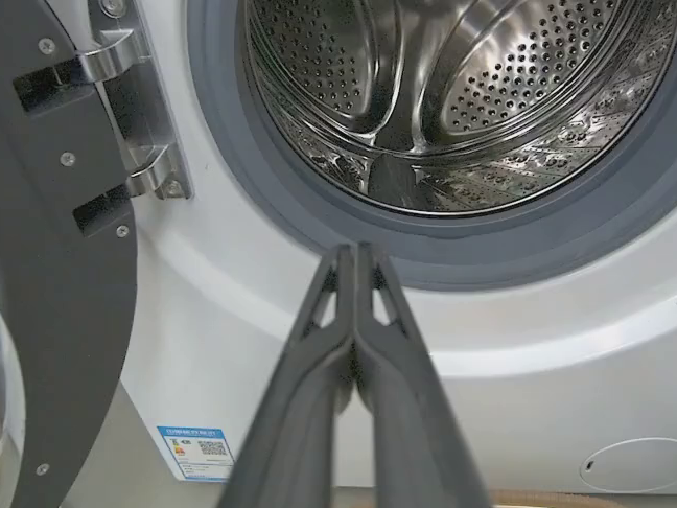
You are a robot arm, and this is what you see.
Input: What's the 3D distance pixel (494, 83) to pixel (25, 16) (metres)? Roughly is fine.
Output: I get 0.32 m.
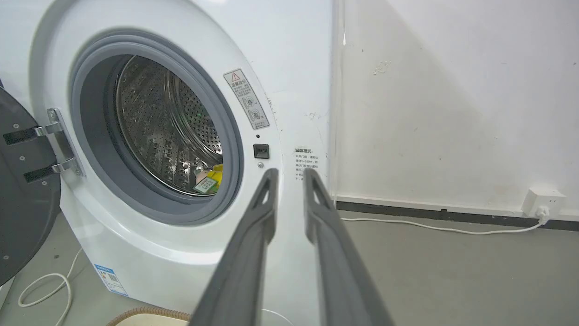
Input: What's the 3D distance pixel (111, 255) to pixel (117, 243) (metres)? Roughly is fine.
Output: I get 0.06 m.
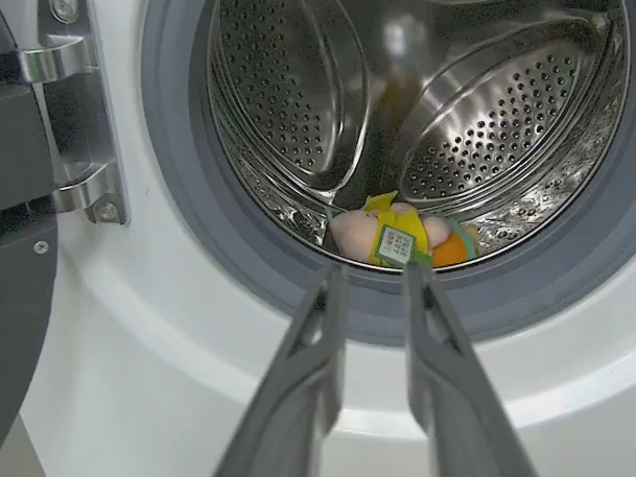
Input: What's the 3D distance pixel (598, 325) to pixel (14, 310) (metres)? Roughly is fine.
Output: I get 0.38 m.
